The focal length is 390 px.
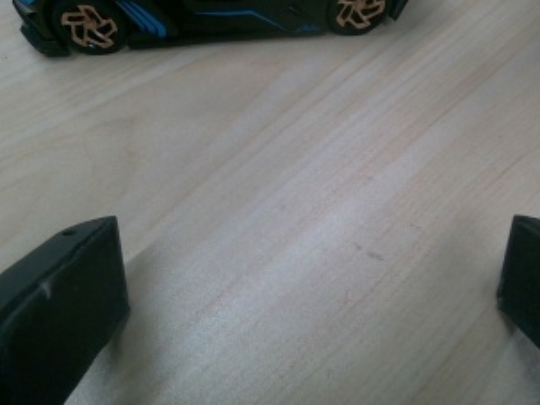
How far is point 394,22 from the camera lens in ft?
0.469

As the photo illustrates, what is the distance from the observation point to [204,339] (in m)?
0.093

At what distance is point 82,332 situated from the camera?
2.67 inches

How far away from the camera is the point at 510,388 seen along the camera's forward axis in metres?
0.087

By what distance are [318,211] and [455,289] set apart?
4.1 cm

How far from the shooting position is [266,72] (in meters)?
0.132

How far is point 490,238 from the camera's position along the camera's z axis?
0.341 feet

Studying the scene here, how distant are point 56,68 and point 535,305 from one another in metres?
0.153

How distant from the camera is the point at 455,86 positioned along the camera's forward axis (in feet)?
0.423

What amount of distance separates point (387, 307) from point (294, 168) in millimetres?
46

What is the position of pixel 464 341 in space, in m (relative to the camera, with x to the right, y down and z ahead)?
(0.047, 0.034, 0.092)

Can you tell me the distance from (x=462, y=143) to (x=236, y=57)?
8.0cm

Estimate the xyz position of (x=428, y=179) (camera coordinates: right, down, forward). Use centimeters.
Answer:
(4.6, -0.7, 11.3)

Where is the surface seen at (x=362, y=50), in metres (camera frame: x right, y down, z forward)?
(0.033, -0.054, 0.137)

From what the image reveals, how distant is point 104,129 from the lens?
12.1 cm

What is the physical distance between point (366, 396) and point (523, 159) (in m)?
0.084

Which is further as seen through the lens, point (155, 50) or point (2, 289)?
point (155, 50)

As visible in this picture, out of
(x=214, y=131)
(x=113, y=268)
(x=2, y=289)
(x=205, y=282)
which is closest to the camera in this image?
(x=2, y=289)

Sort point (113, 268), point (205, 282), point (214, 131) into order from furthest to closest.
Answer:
point (214, 131) → point (205, 282) → point (113, 268)

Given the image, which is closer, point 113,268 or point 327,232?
point 113,268

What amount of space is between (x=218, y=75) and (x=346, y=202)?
6.2 cm

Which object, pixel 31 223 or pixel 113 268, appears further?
pixel 31 223

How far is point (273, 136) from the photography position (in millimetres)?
120
